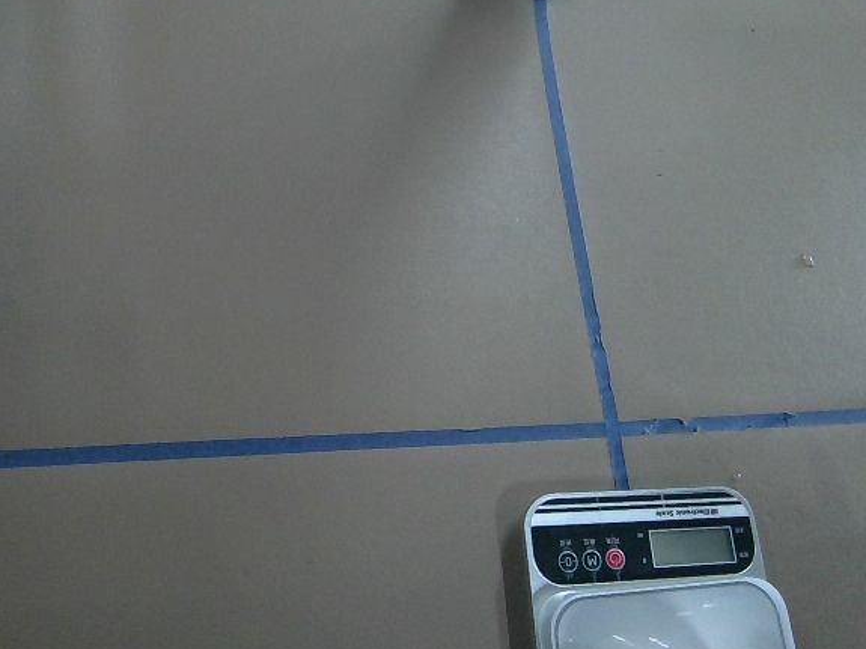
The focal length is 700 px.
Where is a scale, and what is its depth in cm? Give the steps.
Location: (649, 586)
Edge pixels: (532, 607), (768, 584)
Span in the image = √((768 − 532)² + (607 − 584)²) = 237 px
Physical span ≈ 14.0 cm
Depth = focal length × physical span / span in the image = 700 × 14.0 / 237 = 41.4 cm
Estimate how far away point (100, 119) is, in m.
0.458
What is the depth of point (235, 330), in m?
0.433
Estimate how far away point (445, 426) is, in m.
0.436
